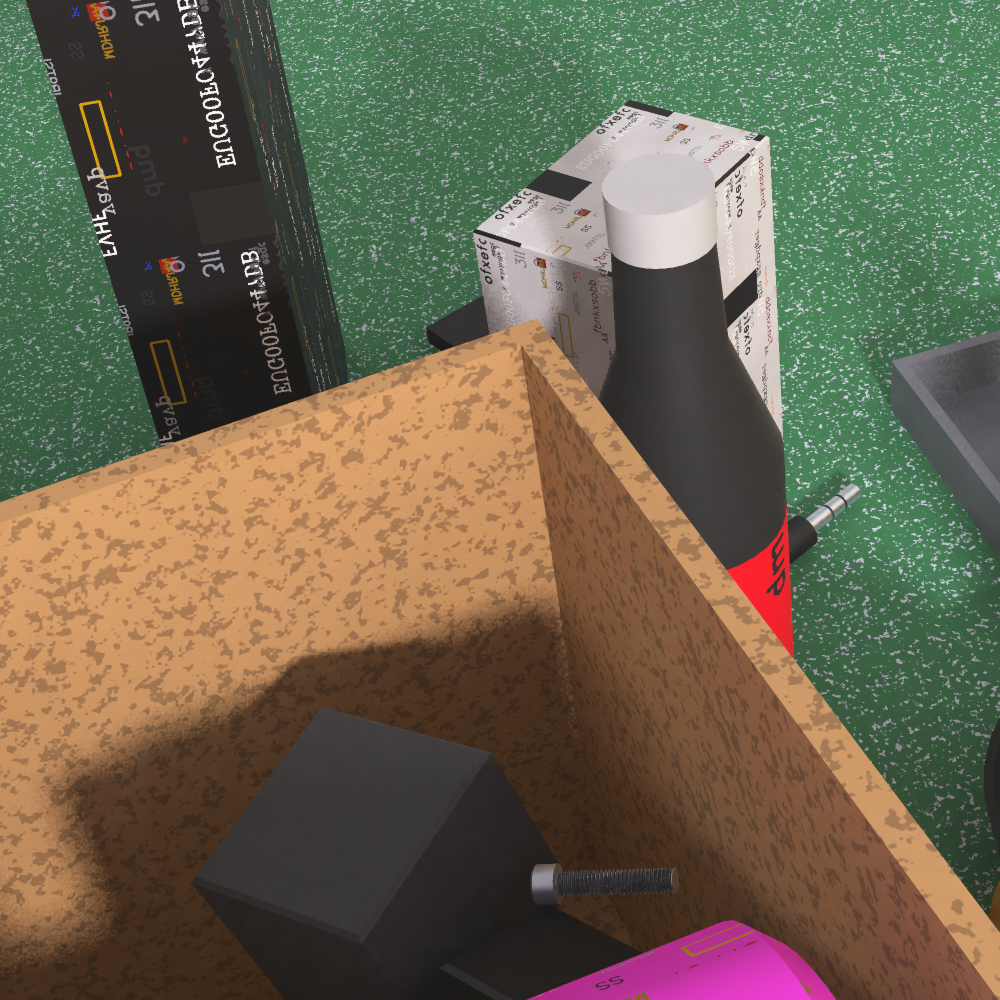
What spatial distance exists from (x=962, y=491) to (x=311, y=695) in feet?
1.025

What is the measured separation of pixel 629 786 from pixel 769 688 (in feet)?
0.520

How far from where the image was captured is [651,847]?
571 millimetres

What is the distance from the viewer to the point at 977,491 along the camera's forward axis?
75.5 cm

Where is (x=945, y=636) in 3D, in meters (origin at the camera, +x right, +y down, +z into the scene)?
(0.158, 0.048, 0.726)

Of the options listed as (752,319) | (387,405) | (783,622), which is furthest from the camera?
(752,319)

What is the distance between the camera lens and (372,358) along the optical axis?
2.931ft

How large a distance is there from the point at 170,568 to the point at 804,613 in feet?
0.978

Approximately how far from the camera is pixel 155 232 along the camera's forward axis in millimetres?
636

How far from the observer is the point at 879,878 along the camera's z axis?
0.395 metres

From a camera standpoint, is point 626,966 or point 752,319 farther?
point 752,319

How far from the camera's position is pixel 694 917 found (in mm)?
551

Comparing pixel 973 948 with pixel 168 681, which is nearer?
pixel 973 948

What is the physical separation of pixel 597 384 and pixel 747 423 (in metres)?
0.106

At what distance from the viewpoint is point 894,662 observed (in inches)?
28.32

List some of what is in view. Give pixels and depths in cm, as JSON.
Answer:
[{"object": "bolt", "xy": [601, 882], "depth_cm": 47.1}]

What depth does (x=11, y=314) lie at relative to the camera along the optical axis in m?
0.955

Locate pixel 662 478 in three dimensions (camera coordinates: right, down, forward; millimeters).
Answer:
(46, -6, 580)
